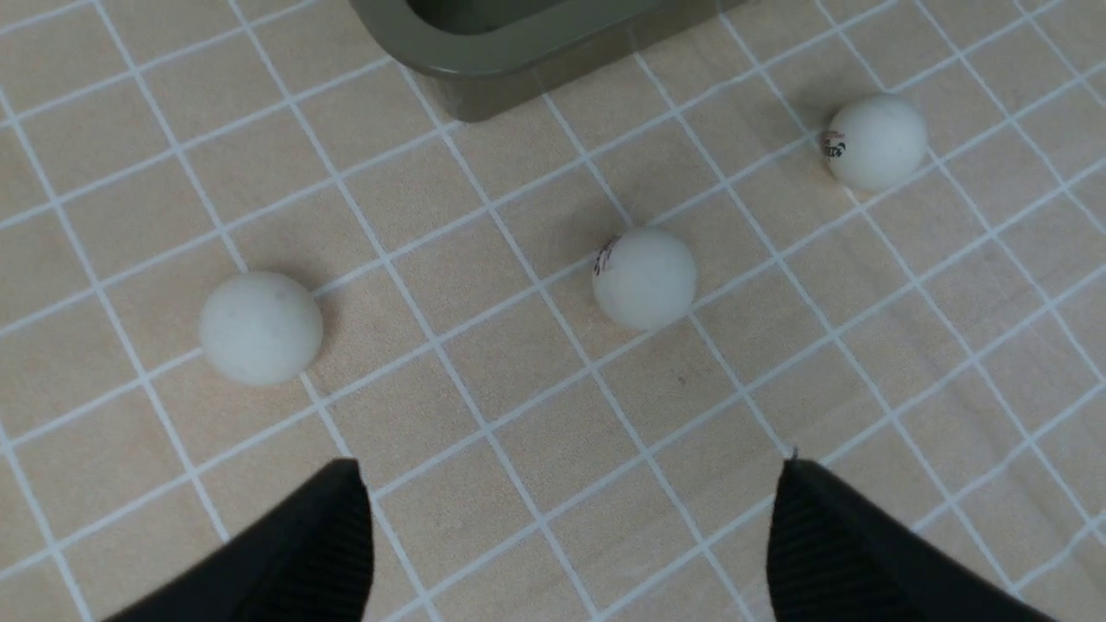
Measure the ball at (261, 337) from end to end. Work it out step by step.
Actual size ≈ 3.8 cm
Opposite edges: (261, 272), (261, 385)
Size in pixels = 385 - 272 = 113 px
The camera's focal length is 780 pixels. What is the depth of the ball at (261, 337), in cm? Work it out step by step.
Distance = focal length × actual size / size in pixels = 780 × 3.8 / 113 = 26.2 cm
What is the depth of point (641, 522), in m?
0.290
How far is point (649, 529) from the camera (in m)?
0.289
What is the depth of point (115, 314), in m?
0.285
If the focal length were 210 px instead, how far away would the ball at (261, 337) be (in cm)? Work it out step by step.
Distance = focal length × actual size / size in pixels = 210 × 3.8 / 113 = 7.1 cm
